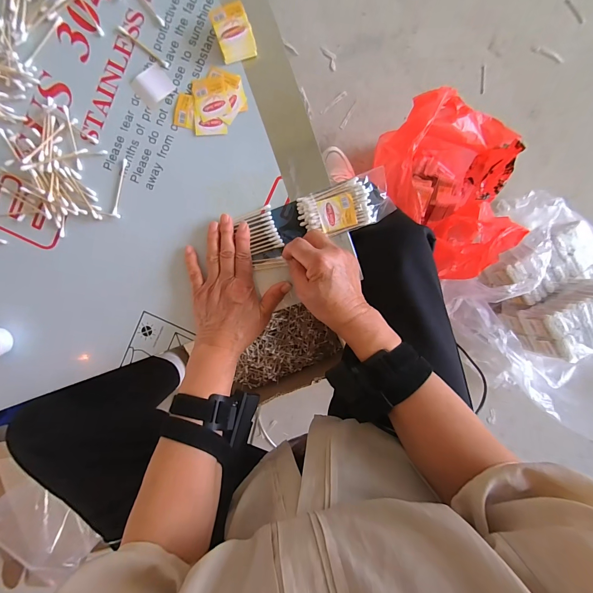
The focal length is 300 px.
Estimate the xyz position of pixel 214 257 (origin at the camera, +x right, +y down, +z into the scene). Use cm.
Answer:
(-10.2, -4.9, 37.0)

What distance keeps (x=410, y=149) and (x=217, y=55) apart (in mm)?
360

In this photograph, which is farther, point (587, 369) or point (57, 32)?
point (587, 369)

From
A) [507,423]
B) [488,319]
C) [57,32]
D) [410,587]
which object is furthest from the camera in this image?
[507,423]

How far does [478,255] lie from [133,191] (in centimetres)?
60.6

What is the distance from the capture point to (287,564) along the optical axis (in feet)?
0.631

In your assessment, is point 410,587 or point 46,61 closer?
point 410,587

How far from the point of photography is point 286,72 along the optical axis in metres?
0.370

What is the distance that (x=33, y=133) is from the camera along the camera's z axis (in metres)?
0.365

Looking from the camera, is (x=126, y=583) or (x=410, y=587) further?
(x=126, y=583)

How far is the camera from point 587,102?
804mm

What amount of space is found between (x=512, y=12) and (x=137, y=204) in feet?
3.508

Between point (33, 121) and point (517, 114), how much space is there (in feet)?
3.469

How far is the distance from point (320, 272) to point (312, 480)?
0.209m

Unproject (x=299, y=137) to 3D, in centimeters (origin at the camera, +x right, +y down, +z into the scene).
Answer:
(0.4, -20.1, 37.7)

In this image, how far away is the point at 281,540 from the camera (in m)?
0.215

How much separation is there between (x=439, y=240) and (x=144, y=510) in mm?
688

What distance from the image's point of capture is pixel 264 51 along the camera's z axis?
0.365m

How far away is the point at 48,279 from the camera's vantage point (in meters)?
0.399

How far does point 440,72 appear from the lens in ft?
2.621

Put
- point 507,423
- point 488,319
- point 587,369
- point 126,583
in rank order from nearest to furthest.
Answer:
point 126,583, point 488,319, point 587,369, point 507,423

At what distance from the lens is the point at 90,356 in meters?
0.404

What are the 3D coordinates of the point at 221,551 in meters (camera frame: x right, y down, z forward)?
(-0.055, 0.187, 0.219)
